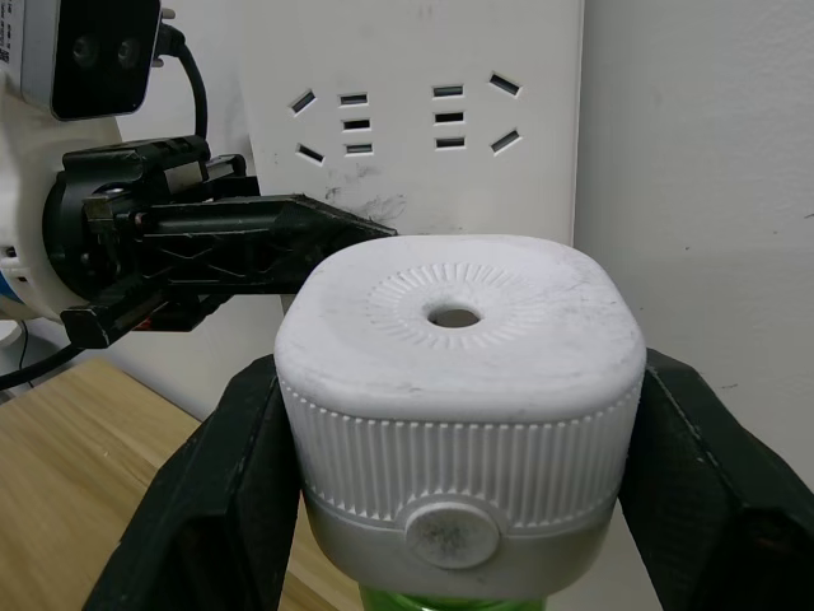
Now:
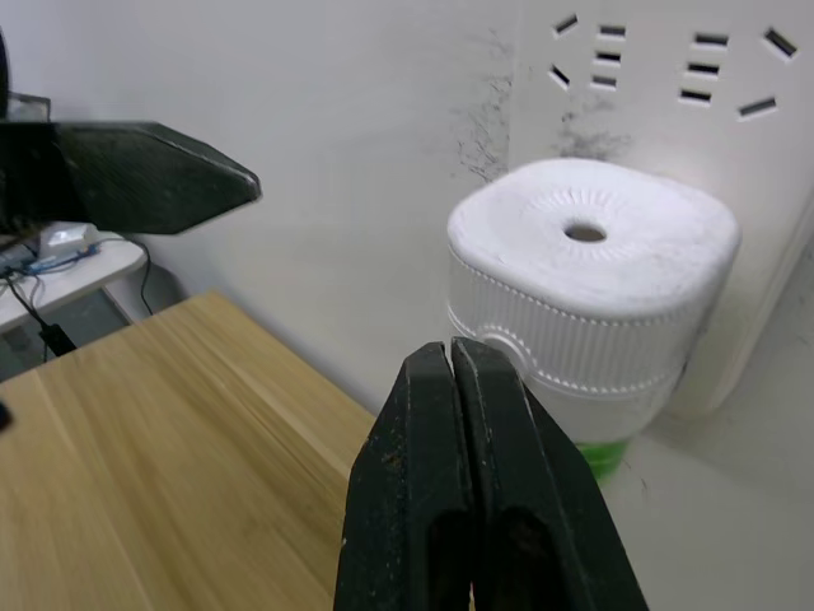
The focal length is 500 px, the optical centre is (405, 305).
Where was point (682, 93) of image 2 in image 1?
[437, 143]
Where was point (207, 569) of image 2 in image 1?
out of view
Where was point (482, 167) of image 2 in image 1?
hidden
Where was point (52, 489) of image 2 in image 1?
out of view
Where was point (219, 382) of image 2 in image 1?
[102, 451]
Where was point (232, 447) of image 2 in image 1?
[116, 516]
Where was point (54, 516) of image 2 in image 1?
out of view
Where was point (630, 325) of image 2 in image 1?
moved
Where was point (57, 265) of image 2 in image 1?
out of view
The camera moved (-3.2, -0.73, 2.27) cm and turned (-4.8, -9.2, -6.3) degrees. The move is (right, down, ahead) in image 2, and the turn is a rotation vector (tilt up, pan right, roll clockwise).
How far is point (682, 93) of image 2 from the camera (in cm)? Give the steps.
In image 1: (437, 143)
Lens distortion: small
Without the rotation = (437, 143) rotated by (4.8, 9.2, 6.3) degrees = (543, 100)
Shift in x = 543 − 682 = -139 px
Pixels from centre = 543 − 405 = 138 px
Depth = (focal length × move right − pixels from centre × move ahead) / shift = (500 × (-3.2) − 138 × 2.27) / (-139) = (-1600 − 313.26) / (-139) = -1913.26 / (-139) = 13.8 cm
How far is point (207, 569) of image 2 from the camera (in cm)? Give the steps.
In image 1: out of view, so can't triangulate
Estimated depth ≈ 31.0 cm
